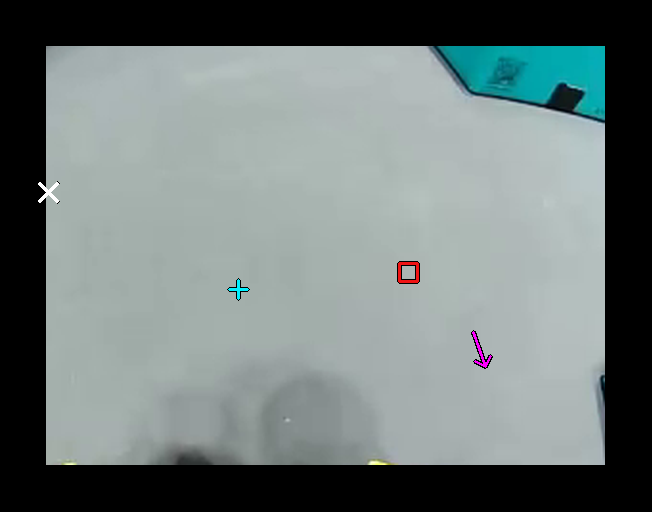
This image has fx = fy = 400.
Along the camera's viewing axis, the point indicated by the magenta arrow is 27 cm out.
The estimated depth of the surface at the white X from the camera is 27 cm.
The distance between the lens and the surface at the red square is 29 cm.
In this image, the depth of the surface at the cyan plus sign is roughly 26 cm.
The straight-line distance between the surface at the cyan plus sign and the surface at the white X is 18 cm.
